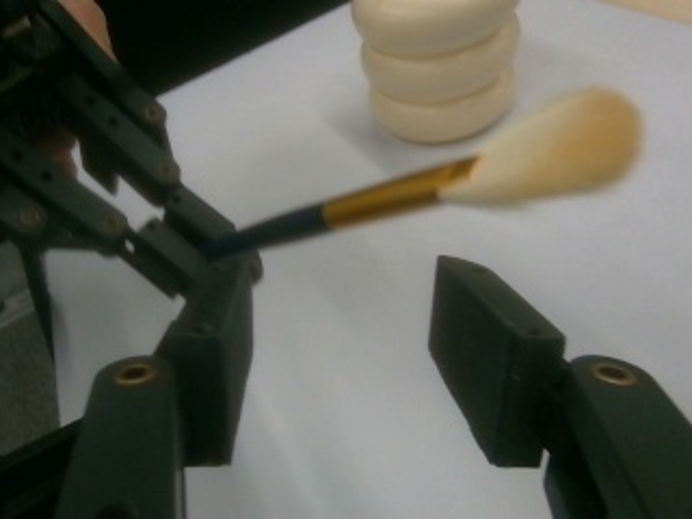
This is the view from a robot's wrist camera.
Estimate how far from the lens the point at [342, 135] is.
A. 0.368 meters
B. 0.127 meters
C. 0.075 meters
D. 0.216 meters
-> A.
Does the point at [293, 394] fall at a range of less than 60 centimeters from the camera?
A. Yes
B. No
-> A.
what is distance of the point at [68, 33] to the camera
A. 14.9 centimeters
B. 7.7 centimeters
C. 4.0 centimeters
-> A.
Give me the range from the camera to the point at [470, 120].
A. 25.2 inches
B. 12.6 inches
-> B.
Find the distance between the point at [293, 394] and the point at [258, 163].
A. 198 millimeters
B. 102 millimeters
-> A.
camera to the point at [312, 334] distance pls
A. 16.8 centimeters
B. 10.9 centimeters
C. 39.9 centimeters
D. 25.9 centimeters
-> D.
